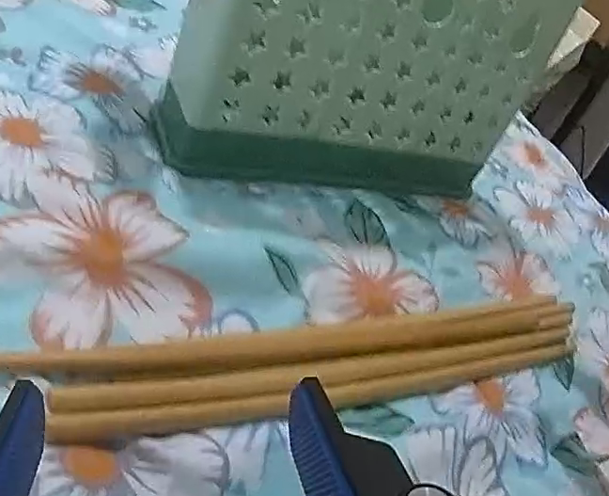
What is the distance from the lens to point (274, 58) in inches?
8.58

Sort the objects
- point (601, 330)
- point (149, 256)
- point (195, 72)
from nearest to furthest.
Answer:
point (149, 256) → point (195, 72) → point (601, 330)

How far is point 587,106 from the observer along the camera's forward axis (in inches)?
67.63

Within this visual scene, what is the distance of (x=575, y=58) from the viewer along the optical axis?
4.522 feet

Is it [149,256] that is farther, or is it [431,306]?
[431,306]

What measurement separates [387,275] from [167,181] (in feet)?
0.31

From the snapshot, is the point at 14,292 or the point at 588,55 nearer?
the point at 14,292

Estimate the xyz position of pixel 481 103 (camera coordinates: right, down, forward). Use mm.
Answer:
(92, -72, 279)

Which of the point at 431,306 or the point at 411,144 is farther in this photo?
the point at 411,144

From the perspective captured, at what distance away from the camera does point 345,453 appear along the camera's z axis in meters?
0.09

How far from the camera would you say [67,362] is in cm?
14.5

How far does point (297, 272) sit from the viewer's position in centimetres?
20.7

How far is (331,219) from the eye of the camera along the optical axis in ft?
0.81

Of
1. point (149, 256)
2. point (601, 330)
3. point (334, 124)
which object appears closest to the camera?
point (149, 256)

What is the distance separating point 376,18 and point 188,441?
17.1 centimetres

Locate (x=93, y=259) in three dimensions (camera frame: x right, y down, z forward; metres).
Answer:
(-0.064, 0.003, 0.168)

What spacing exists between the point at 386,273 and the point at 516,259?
100 mm

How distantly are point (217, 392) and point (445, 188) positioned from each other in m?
0.20

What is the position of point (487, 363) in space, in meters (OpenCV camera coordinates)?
(0.075, 0.045, 0.221)

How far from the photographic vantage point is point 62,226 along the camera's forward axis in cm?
16.8

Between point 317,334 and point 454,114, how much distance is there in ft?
0.48

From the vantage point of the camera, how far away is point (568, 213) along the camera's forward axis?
0.35 meters

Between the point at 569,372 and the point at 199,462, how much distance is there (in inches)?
7.30
